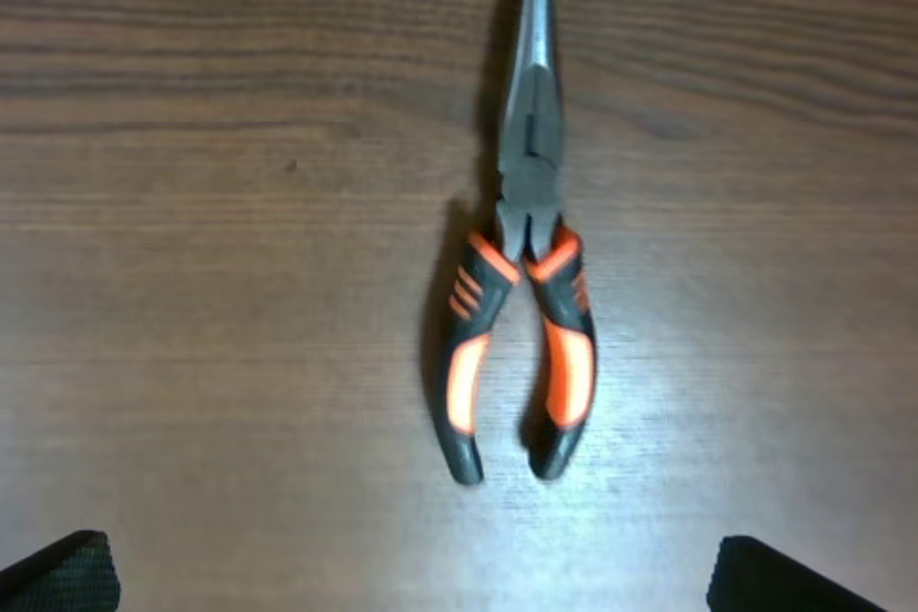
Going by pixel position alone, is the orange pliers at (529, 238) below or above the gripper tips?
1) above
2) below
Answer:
1
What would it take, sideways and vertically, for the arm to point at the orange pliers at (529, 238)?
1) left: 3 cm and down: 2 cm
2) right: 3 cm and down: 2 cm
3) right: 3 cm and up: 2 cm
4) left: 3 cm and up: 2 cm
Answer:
3
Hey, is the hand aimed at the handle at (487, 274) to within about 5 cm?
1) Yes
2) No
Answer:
1
